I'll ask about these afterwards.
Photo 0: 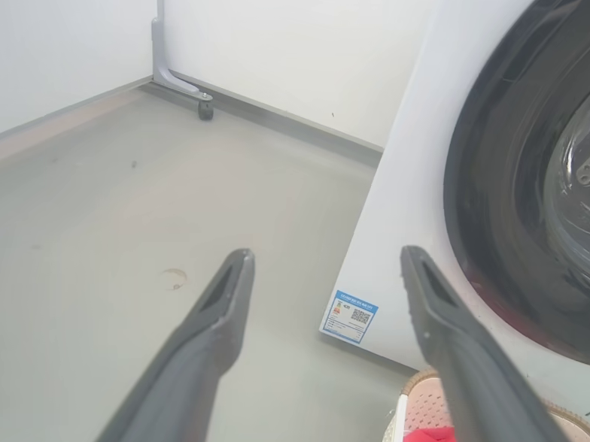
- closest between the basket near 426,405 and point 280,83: the basket near 426,405
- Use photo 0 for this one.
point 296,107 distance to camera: 117.6 cm
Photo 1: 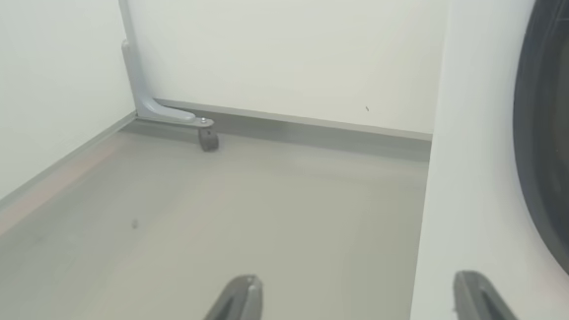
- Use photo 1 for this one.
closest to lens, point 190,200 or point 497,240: point 497,240
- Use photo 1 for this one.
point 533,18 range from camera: 32.7 cm
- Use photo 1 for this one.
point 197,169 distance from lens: 123.1 cm
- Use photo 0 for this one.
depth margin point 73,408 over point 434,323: 44.7 cm
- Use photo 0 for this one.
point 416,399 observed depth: 46.5 cm
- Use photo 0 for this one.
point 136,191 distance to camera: 90.9 cm
